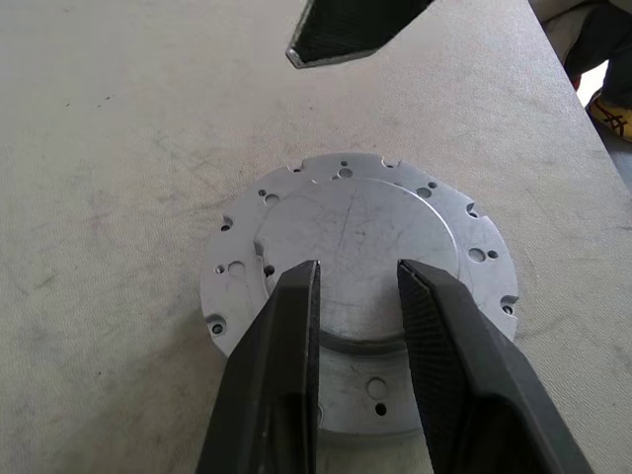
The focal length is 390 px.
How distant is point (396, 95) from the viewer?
9.01 inches

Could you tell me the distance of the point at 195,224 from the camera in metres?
0.165

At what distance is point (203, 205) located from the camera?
0.172 meters

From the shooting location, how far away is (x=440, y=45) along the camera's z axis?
0.263m

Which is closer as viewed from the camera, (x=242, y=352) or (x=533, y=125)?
(x=242, y=352)

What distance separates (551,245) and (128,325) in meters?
0.170

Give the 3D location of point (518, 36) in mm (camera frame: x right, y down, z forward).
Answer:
(143, -146, 275)

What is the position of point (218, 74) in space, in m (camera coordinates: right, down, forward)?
(-0.060, -0.101, 0.236)

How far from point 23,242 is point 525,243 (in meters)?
0.209

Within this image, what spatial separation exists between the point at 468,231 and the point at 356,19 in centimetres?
6.9

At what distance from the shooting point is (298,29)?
0.098m

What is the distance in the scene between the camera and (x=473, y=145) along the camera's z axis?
0.202 metres

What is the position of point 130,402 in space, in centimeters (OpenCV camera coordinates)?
(-5.7, 4.9, 11.7)

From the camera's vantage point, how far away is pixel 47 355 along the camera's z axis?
12.7cm

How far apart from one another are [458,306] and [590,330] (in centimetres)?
10.4

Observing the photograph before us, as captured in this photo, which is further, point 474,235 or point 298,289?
point 474,235

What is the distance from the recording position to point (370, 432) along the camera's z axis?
3.43 inches

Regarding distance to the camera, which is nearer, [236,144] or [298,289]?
[298,289]

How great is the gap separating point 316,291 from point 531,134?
181 millimetres

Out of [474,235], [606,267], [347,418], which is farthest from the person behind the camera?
[606,267]

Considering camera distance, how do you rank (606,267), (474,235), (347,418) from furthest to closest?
(606,267), (474,235), (347,418)

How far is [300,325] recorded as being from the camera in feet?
0.229
